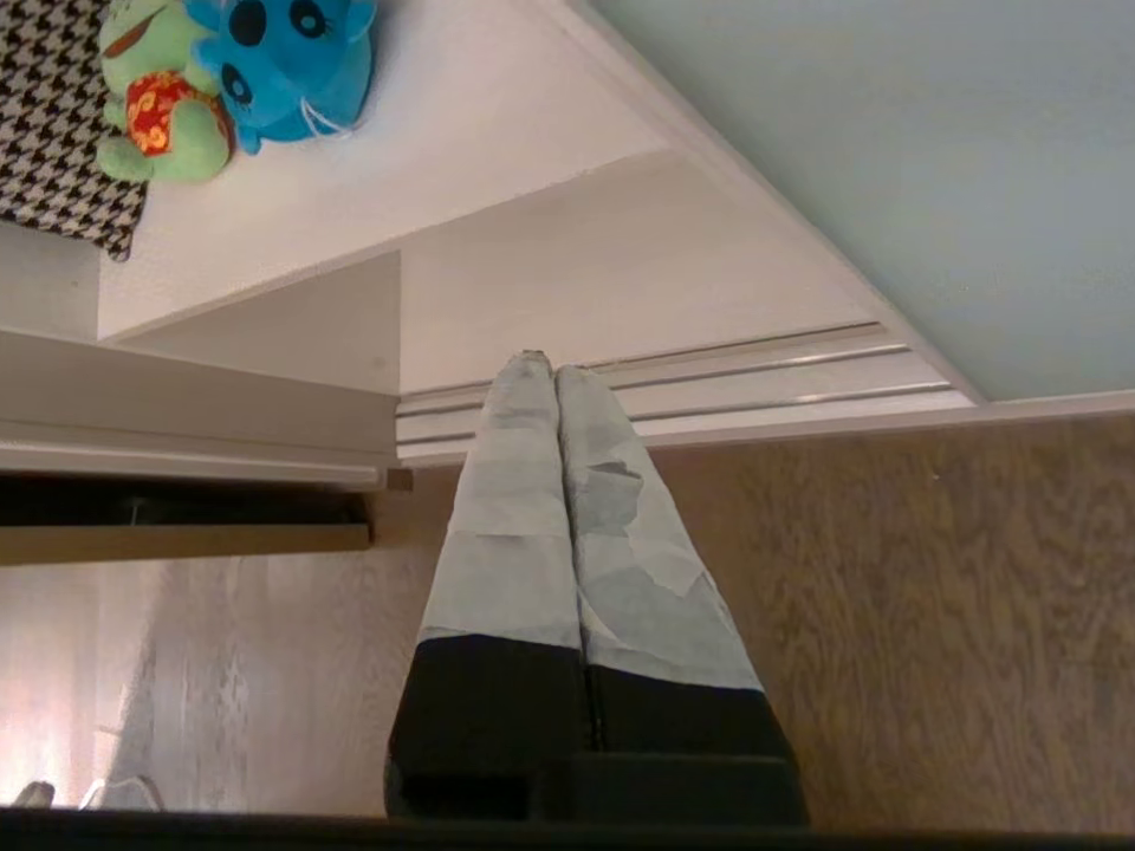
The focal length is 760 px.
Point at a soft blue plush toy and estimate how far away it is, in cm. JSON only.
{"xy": [283, 51], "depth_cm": 50.3}
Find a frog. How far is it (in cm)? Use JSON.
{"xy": [173, 145], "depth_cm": 62.2}
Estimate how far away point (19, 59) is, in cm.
64.1
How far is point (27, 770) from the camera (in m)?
2.04
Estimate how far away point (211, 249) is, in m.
0.68
